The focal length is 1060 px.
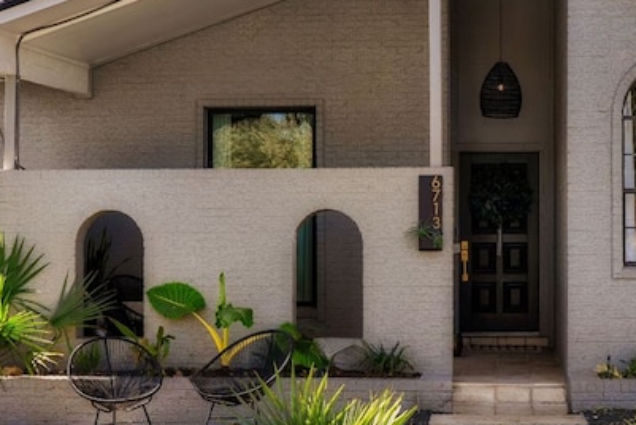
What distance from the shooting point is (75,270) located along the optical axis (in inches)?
420

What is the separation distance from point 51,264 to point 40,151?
275 centimetres

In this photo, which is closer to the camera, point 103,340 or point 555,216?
point 103,340

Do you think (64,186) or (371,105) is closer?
(64,186)

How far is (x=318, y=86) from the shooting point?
1277 centimetres

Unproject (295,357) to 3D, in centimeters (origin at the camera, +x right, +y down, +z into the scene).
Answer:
(-21, 138, 1008)

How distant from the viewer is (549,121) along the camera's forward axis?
517 inches

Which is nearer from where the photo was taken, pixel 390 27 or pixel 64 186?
pixel 64 186

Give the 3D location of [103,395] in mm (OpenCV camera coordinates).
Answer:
(-1899, 1627, 9516)

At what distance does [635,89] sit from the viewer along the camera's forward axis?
1052 cm

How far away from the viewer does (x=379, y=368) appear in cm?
1004

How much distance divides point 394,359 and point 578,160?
2.67 meters

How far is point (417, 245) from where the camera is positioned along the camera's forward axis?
1008 cm

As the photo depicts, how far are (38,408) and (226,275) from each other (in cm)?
213

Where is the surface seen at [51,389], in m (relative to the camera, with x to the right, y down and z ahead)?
(-2.48, 1.65, 10.02)

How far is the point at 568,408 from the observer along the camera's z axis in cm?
998

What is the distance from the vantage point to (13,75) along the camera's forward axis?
439 inches

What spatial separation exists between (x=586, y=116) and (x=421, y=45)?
2.76 m

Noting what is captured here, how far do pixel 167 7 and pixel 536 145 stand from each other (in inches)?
190

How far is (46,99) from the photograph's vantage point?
1307 cm

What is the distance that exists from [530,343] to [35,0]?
702 cm
